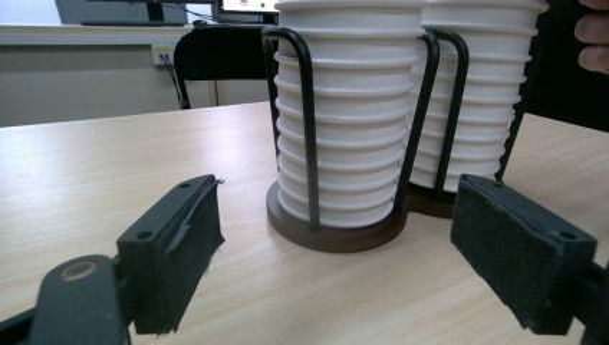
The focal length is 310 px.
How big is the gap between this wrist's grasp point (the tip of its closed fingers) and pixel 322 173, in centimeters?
7.6

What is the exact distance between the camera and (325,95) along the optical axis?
16.5cm

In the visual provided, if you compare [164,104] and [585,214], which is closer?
[585,214]

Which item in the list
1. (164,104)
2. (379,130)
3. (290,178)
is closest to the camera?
(379,130)

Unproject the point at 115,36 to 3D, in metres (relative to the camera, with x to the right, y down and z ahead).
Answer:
(-0.773, -0.556, 1.262)

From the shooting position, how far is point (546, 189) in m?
0.283

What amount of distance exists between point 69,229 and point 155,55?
133.7 centimetres

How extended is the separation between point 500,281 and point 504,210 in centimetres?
1.8

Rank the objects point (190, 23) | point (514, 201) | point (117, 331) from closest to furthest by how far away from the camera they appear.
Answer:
1. point (117, 331)
2. point (514, 201)
3. point (190, 23)

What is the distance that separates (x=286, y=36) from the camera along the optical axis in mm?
158

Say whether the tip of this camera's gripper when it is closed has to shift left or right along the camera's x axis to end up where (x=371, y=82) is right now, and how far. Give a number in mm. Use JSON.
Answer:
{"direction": "right", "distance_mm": 25}

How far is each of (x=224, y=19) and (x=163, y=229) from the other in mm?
1894

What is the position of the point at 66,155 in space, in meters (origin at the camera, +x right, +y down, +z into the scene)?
(-0.248, -0.018, 0.322)

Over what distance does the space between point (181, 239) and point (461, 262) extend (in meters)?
0.179

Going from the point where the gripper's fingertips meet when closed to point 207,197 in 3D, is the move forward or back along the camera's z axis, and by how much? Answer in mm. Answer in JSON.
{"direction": "back", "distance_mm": 22}

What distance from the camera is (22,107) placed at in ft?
4.100

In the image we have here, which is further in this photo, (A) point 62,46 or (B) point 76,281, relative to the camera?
(A) point 62,46

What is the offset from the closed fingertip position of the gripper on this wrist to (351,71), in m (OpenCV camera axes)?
(0.014, -0.059, 0.045)

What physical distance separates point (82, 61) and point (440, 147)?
152.1cm

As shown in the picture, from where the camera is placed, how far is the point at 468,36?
0.646 ft

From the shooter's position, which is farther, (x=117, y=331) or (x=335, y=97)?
(x=335, y=97)

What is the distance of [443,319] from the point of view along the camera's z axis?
15.6 centimetres

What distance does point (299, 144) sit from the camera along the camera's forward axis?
0.189 m

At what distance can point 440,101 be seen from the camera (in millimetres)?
216

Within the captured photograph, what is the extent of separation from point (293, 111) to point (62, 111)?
1543 millimetres

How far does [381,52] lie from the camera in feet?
0.515

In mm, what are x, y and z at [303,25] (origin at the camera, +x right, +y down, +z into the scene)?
(-1, -76, 159)
